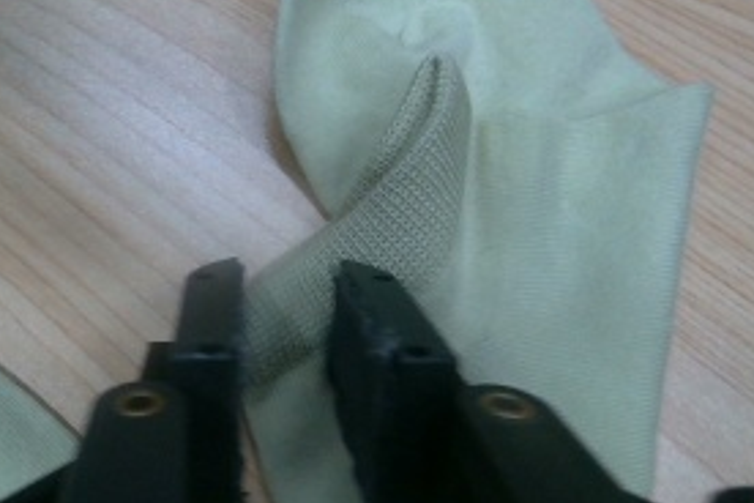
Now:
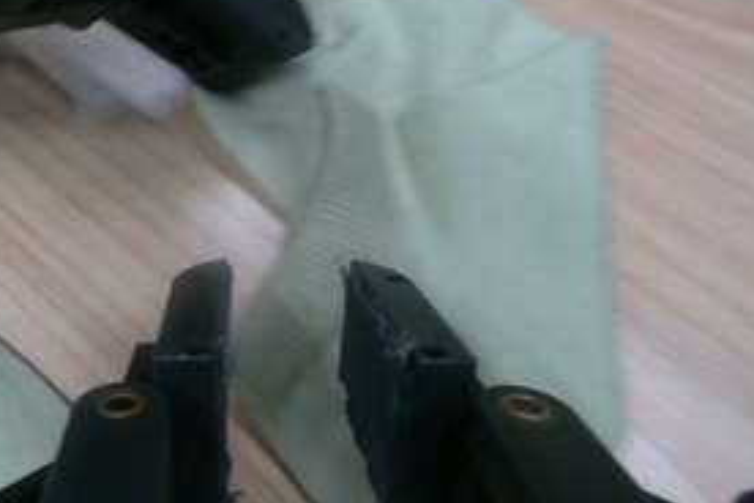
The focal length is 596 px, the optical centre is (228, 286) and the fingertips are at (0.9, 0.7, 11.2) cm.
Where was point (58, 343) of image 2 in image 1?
[68, 371]
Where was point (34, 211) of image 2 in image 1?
[35, 219]
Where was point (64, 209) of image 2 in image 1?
[69, 216]
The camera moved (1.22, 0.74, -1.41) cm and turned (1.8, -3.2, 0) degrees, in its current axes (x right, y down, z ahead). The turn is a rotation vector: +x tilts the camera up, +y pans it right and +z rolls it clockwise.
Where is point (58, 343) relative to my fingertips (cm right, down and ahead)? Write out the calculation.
Same point in image 1: (68, 371)
Lens distortion: small
With the camera's turn undone = (68, 371) rotated by (-1.8, 3.2, 0) degrees = (102, 389)
Parallax in y = 389 - 343 = 46 px
Pixels from centre = 389 - 286 = 103 px
Depth = (focal length * move down - pixels from centre * move ahead) / parallax = (596 * 0.74 - 103 * (-1.41)) / 46 = (441.04 - (-145.23)) / 46 = 586.27 / 46 = 12.7 cm
Right of the camera = (x - centre x) * depth / focal length = (58 - 228) * 12.7 / 596 = -3.6 cm
Down from the camera = (y - centre y) * depth / focal length = (343 - 286) * 12.7 / 596 = 1.2 cm
From the fingertips = (right, down, depth) - fingertips = (-3.6, 1.2, 12.7) - (0.9, 0.7, 11.2) = (-4.5, 0.5, 1.5) cm
Between the fingers? maybe
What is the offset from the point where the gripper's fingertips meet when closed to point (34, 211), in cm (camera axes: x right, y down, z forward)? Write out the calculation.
Same point in image 1: (35, 219)
Lens distortion: small
With the camera's turn undone = (35, 219) rotated by (-1.8, 3.2, 0) degrees = (72, 239)
Parallax in x = 72 - 34 = 38 px
Pixels from centre = 72 - 228 = -156 px
Depth = (focal length * move right - pixels from centre * move ahead) / parallax = (596 * 1.22 - (-156) * (-1.41)) / 38 = (727.12 - 219.96) / 38 = 507.16 / 38 = 13.3 cm
Right of the camera = (x - centre x) * depth / focal length = (34 - 228) * 13.3 / 596 = -4.3 cm
Down from the camera = (y - centre y) * depth / focal length = (211 - 286) * 13.3 / 596 = -1.7 cm
From the fingertips = (right, down, depth) - fingertips = (-4.3, -1.7, 13.3) - (0.9, 0.7, 11.2) = (-5.2, -2.4, 2.1) cm
Between the fingers? no
